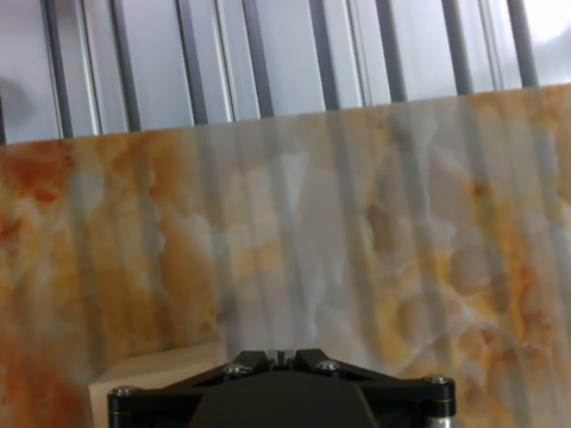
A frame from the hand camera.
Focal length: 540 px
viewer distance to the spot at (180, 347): 31.6 cm
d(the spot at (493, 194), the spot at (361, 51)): 11.7 cm
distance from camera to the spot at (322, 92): 32.7 cm
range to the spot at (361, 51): 32.9 cm
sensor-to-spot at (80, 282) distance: 31.7 cm
